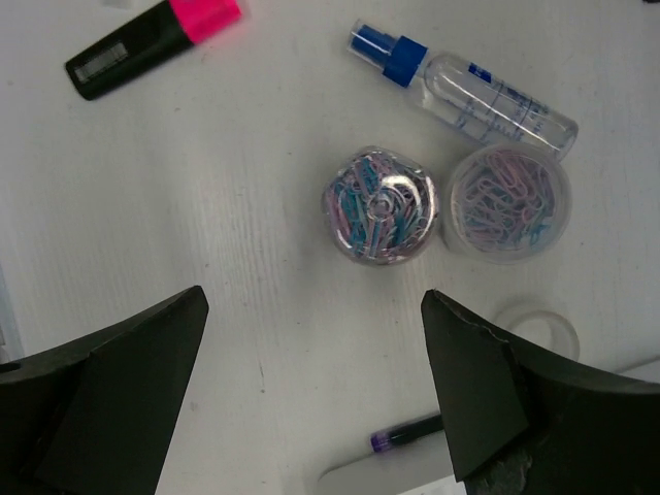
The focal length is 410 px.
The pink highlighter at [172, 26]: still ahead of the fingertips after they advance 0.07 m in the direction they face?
yes
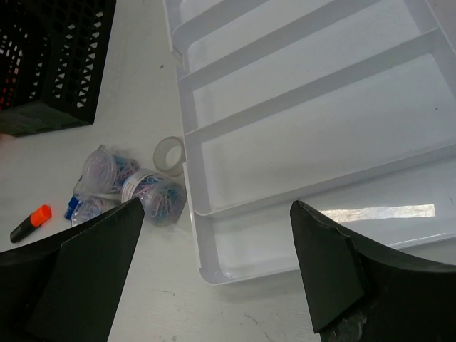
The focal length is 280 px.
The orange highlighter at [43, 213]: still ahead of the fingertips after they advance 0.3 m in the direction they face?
no
